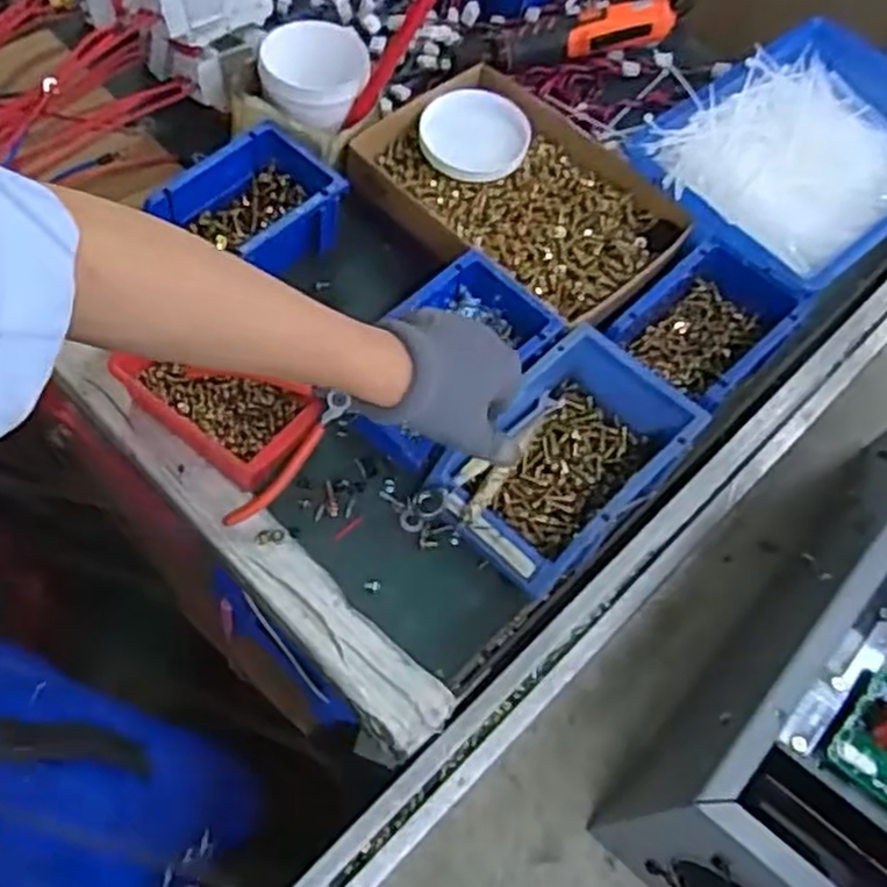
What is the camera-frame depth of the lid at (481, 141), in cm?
74.1
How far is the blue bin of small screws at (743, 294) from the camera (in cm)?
67.3
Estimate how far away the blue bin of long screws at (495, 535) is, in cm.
61.5
